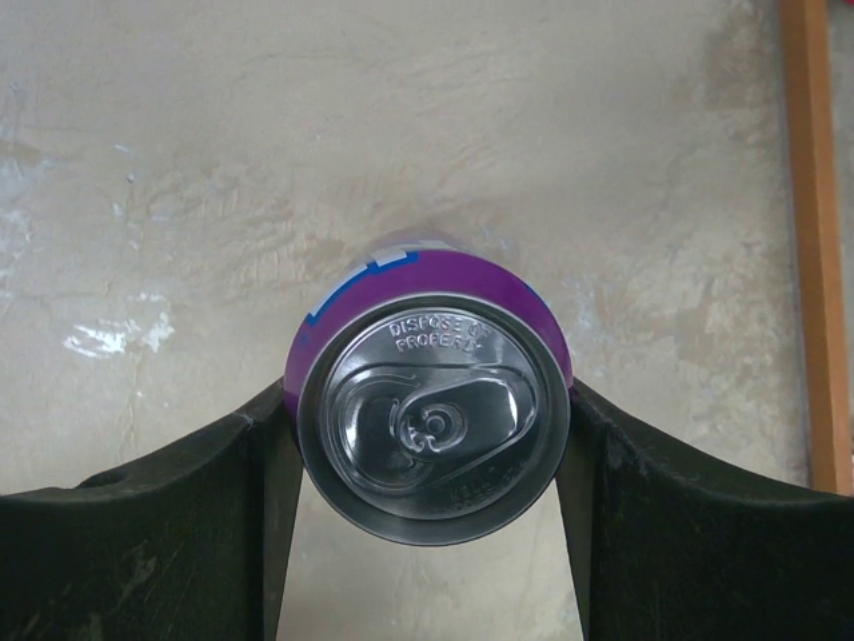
Question: Depth of the can from the viewer?
Answer: It's roughly 10.7 centimetres from the lens.

Question: How broad is the can?
Answer: Around 6.4 centimetres across.

